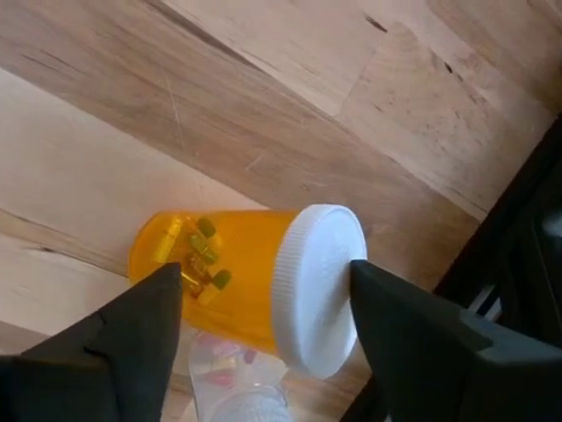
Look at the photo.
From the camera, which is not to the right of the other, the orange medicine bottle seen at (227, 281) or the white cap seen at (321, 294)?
the orange medicine bottle

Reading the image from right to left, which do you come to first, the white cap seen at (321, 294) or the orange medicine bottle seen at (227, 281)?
the white cap

